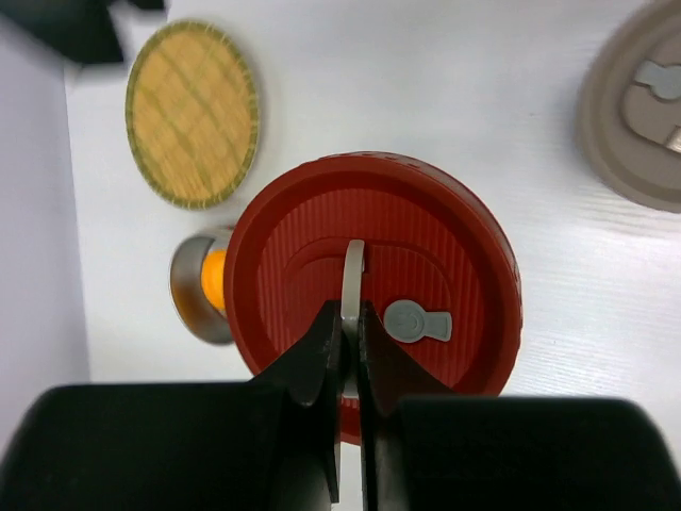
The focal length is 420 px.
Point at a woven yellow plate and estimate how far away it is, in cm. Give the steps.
Pixel: (193, 121)
Edge pixels: (186, 20), (197, 208)
Apparent span = sqrt((197 - 186)**2 + (208 - 20)**2) = 188 px
Real span ~ 17.6 cm
Distance from the camera = focal length * real span / apparent span = 420 * 17.6 / 188 = 39.3 cm
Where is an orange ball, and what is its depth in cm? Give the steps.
Pixel: (214, 263)
Edge pixels: (212, 304), (214, 251)
Apparent span = sqrt((214 - 212)**2 + (304 - 251)**2) = 53 px
Real span ~ 5.4 cm
Distance from the camera = focal length * real span / apparent span = 420 * 5.4 / 53 = 42.8 cm
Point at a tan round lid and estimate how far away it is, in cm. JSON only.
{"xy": [630, 103], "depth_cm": 22.0}
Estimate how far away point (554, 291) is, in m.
0.309
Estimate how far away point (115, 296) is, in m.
0.544
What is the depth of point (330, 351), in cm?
9.5
